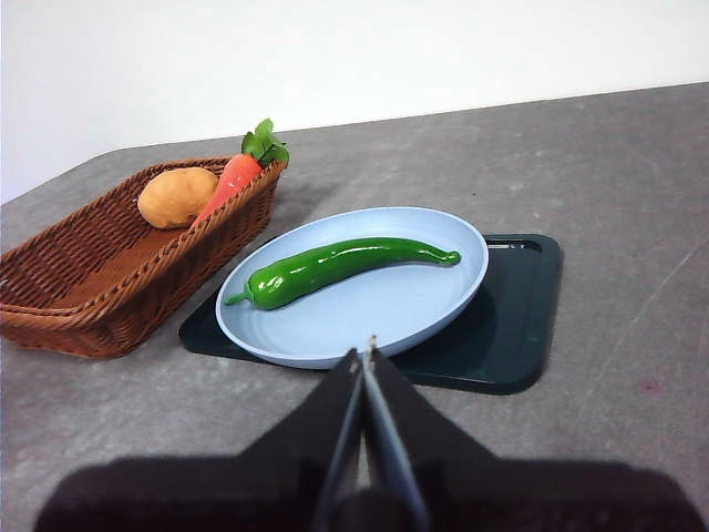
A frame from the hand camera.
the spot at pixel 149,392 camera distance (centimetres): 34.4
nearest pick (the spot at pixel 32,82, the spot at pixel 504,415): spot at pixel 504,415
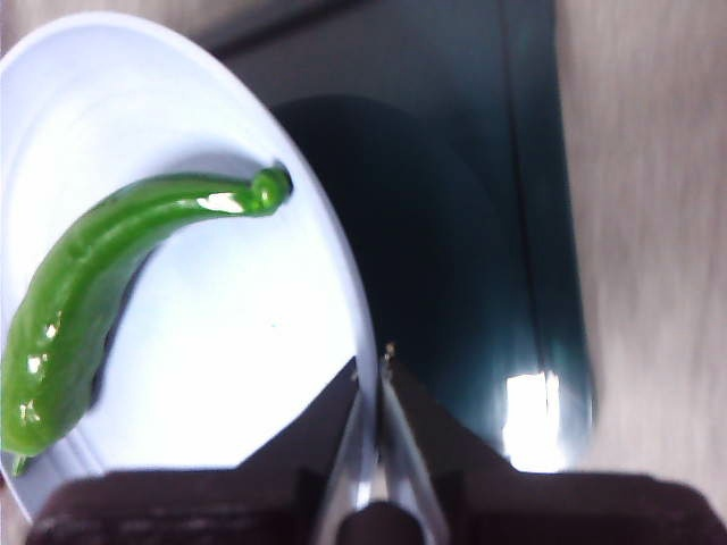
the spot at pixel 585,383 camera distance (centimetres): 15.0
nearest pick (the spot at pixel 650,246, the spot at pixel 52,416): spot at pixel 650,246
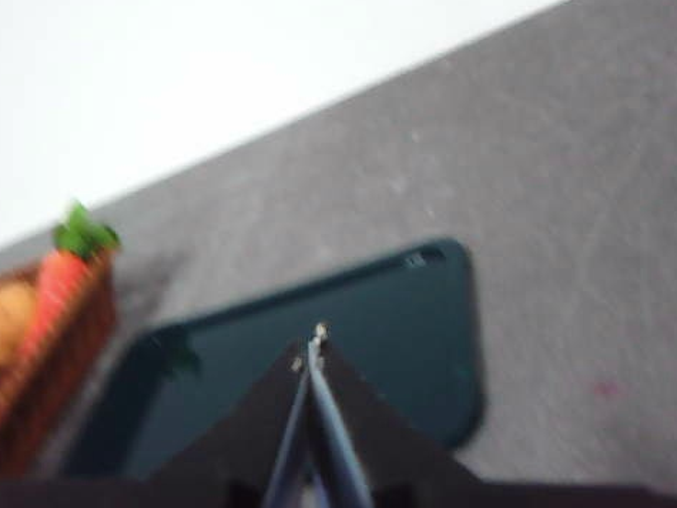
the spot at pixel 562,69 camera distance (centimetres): 56.4
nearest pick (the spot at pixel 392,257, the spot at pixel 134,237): spot at pixel 392,257
